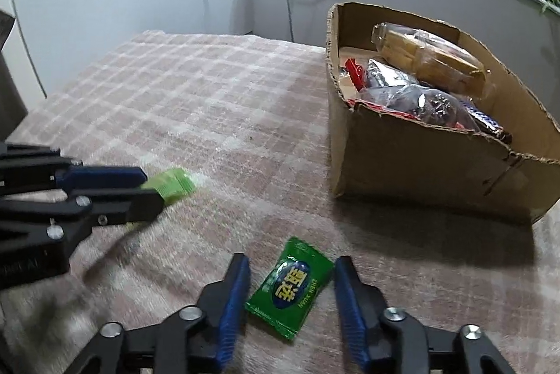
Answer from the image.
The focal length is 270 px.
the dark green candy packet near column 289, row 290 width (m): 0.023
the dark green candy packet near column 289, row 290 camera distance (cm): 10.8
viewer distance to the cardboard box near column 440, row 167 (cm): 10.7
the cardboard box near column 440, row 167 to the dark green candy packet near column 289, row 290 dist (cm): 8.5
